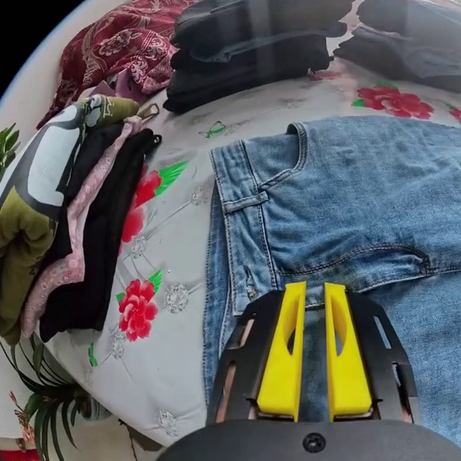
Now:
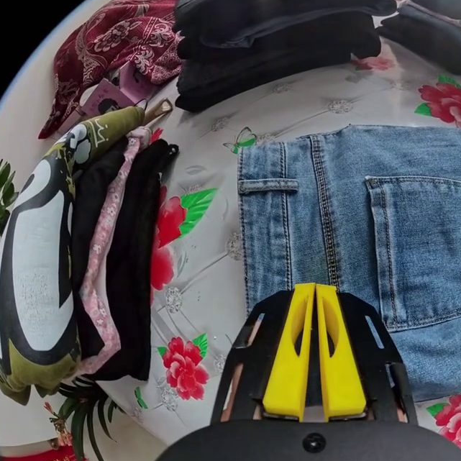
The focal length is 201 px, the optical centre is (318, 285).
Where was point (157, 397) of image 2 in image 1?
[107, 346]
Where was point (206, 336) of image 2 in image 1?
[161, 272]
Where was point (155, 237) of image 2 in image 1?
[133, 201]
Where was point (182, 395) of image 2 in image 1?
[130, 337]
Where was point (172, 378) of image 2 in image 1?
[124, 322]
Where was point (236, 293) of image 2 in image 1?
[194, 231]
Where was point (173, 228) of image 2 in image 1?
[149, 192]
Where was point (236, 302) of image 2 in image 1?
[191, 237]
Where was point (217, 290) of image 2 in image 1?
[177, 230]
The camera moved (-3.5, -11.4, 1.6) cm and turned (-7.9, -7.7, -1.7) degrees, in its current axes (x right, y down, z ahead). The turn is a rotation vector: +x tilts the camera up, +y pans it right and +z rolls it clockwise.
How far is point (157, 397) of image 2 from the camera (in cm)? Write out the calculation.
Same point in image 1: (107, 346)
Lens distortion: too large to triangulate
Depth: about 21.3 cm
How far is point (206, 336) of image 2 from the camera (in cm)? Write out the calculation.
Same point in image 1: (161, 272)
Lens distortion: too large to triangulate
Depth: about 21.4 cm
